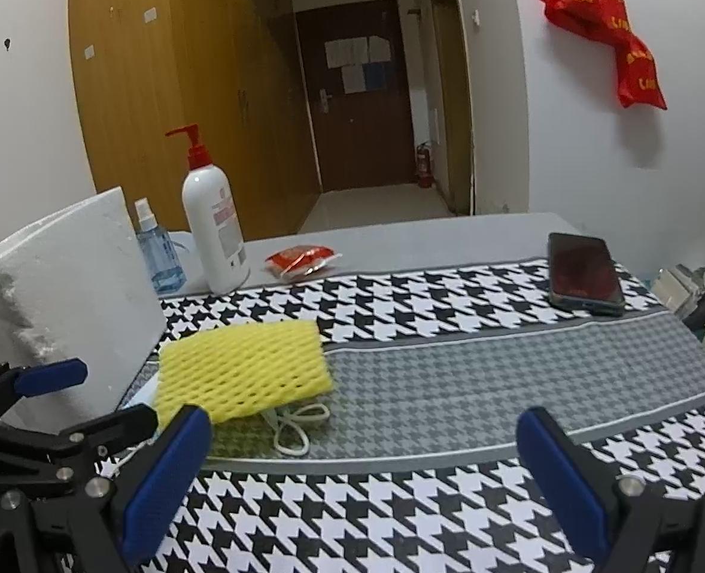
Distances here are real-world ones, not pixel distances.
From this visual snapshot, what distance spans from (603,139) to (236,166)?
167.7cm

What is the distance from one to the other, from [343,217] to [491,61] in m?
1.94

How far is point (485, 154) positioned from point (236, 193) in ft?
4.15

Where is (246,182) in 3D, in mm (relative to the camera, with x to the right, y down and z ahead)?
(-580, -567, 1891)

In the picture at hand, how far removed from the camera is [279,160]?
251.5cm

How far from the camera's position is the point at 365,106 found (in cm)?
345.1

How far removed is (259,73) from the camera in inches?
81.99

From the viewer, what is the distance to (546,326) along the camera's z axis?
27.4cm

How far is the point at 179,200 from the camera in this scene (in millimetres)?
1417

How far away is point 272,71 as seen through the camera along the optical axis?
2370 millimetres

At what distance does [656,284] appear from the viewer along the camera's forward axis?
1.20m

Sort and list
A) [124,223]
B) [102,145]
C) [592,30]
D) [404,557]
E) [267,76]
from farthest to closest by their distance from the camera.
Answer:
[267,76]
[102,145]
[592,30]
[124,223]
[404,557]

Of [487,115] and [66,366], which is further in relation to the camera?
[487,115]

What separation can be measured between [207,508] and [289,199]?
8.885ft

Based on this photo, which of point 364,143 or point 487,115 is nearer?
point 487,115

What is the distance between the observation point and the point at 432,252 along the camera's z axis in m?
0.43

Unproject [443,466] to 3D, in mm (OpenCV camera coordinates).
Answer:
(50, 100, 182)

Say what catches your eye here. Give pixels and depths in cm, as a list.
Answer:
- red packet (302, 260): 40.3 cm
- dark phone (583, 272): 31.6 cm
- small blue spray bottle (155, 254): 42.6 cm
- white pump bottle (212, 230): 37.7 cm
